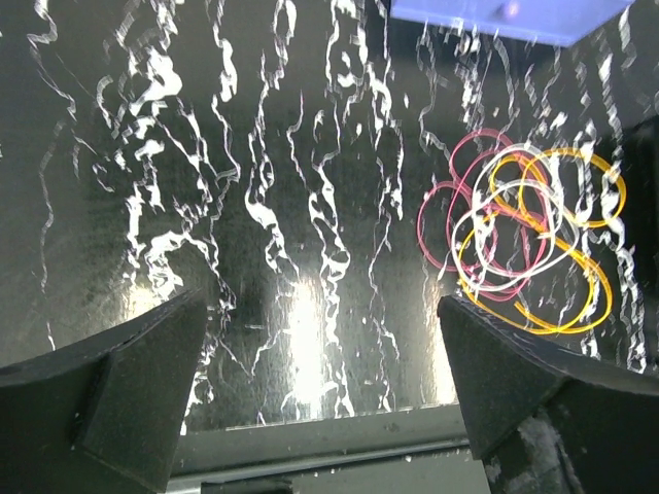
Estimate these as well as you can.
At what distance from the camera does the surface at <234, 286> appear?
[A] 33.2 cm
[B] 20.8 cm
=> [A] 33.2 cm
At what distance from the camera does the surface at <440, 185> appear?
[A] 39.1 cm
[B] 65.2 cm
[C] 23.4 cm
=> [A] 39.1 cm
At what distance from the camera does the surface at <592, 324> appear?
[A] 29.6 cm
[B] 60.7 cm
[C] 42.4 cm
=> [C] 42.4 cm
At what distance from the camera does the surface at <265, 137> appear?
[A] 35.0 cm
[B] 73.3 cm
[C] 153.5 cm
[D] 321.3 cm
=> [A] 35.0 cm
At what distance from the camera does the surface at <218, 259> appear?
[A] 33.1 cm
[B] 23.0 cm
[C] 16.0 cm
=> [A] 33.1 cm
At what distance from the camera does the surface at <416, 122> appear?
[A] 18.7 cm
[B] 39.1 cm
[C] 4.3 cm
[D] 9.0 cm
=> [B] 39.1 cm
